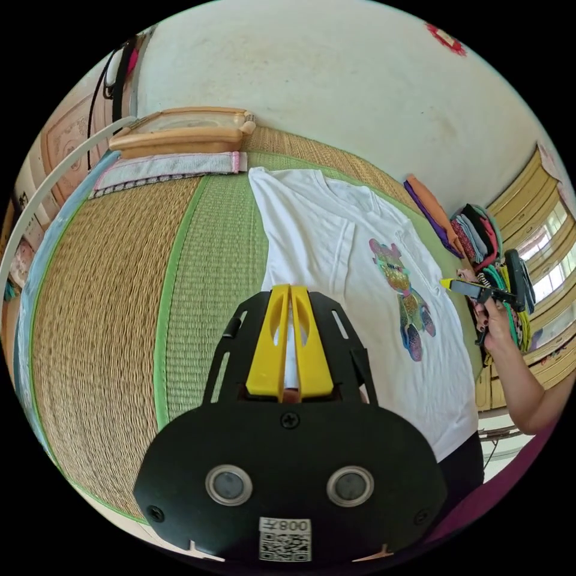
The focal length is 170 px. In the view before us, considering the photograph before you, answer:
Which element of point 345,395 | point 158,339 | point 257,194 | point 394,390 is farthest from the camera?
point 257,194

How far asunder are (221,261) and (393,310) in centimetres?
31.8

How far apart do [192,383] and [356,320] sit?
24.1 cm

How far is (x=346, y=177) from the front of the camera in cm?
48.1

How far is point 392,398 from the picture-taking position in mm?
216

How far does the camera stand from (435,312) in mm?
355

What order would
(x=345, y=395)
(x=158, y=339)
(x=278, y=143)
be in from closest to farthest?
1. (x=345, y=395)
2. (x=158, y=339)
3. (x=278, y=143)

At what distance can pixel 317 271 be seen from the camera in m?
0.266

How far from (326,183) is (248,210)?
26.6 centimetres

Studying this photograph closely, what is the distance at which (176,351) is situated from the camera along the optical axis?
0.158m

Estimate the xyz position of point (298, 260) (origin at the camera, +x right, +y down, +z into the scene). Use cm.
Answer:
(1.3, -5.2, 26.1)

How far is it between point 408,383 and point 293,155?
676mm

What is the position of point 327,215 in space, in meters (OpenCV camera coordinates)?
(0.082, -0.169, 0.341)

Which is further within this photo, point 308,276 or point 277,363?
point 308,276

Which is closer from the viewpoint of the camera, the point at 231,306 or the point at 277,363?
the point at 277,363

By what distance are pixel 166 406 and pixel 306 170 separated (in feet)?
1.805

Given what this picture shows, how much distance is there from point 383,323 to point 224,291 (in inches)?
10.43

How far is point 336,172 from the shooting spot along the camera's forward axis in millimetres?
472

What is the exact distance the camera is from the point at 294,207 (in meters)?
0.309

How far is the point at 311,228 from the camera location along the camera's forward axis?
303 millimetres

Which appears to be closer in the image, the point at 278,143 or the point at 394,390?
the point at 394,390

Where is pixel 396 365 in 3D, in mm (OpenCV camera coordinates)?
(186, 125, 245)

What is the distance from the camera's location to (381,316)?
0.276 metres
